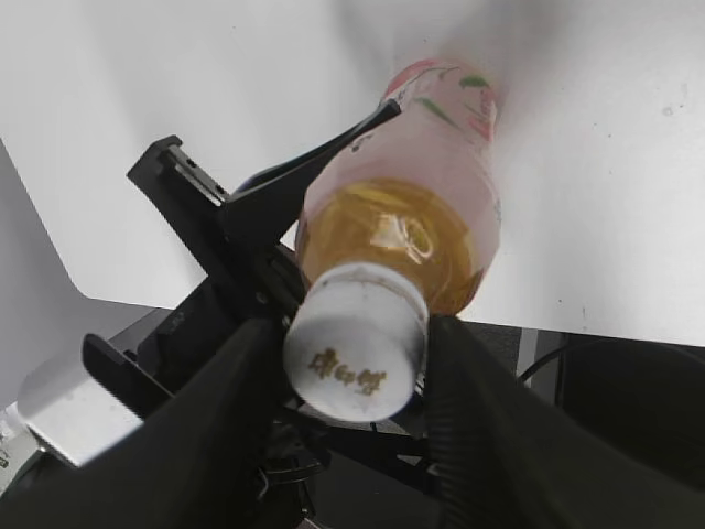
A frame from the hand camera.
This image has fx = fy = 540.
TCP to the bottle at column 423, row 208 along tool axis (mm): 27
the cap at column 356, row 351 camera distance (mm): 109
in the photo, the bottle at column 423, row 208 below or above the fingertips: above
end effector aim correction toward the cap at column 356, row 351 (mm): right 1 and up 9
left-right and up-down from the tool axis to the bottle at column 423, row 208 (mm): right 19 and up 25
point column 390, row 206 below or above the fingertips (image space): above
